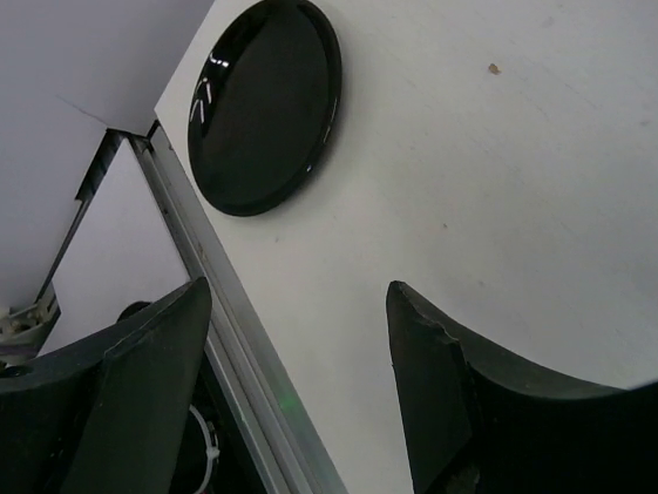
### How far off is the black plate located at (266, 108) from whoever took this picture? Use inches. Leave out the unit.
12.5

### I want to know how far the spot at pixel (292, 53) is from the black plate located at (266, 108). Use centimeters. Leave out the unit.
4.0

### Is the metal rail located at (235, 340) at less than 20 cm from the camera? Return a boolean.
false

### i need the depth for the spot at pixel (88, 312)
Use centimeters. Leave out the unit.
48.5

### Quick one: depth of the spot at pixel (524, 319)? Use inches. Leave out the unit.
8.1

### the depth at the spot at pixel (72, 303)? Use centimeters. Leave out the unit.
51.4

